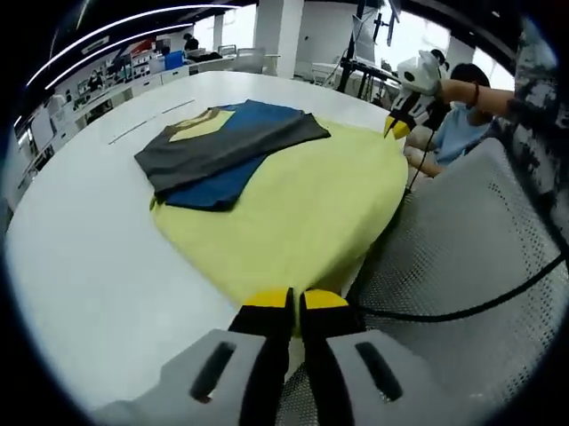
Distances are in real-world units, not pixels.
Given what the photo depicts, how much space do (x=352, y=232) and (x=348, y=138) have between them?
221mm

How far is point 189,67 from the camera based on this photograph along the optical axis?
64.15 inches

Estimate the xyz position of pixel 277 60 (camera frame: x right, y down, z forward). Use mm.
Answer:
(-345, -3370, 3292)

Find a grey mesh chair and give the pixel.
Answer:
[462, 257]

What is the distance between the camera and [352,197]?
18.2 centimetres

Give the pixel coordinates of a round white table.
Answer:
[80,266]

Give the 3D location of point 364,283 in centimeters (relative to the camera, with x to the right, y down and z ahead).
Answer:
(7.1, 7.4, 16.4)

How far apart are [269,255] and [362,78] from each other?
187.8 centimetres

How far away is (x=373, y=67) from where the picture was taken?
1.839 ft

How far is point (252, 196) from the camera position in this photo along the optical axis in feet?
0.648

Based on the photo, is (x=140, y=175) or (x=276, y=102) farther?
(x=276, y=102)

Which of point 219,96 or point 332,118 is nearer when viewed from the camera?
point 332,118

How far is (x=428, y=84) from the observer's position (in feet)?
0.684

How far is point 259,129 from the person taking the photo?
0.973ft

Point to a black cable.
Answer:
(462, 312)

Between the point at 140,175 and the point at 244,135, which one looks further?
the point at 244,135

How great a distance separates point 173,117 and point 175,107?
9.2cm

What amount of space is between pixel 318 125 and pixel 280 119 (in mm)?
75

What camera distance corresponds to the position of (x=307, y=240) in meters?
0.154

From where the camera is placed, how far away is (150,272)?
0.130 m
